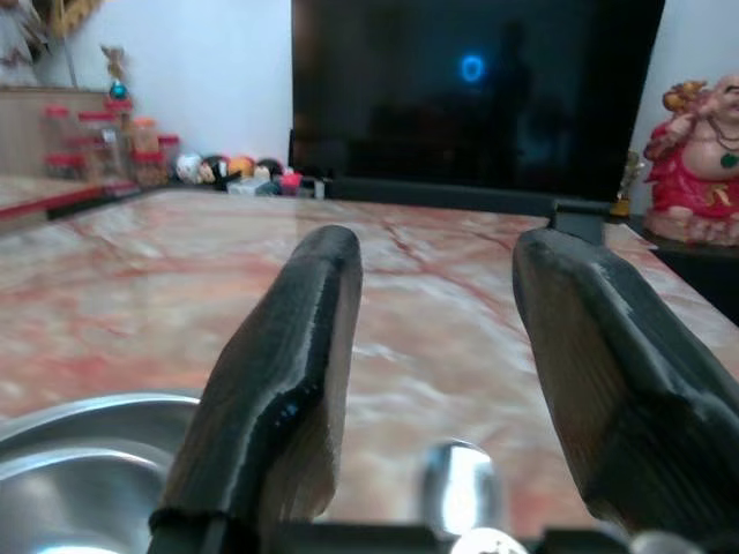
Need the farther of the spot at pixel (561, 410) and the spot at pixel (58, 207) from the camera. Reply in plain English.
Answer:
Farther: the spot at pixel (58, 207)
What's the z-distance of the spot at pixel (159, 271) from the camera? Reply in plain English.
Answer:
Around 50 cm.
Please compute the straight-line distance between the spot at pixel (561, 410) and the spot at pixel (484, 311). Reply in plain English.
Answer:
~36 cm
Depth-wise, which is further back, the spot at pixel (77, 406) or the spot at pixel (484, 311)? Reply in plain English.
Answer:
Looks like the spot at pixel (484, 311).
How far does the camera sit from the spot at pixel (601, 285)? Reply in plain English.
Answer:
7 cm, roughly.
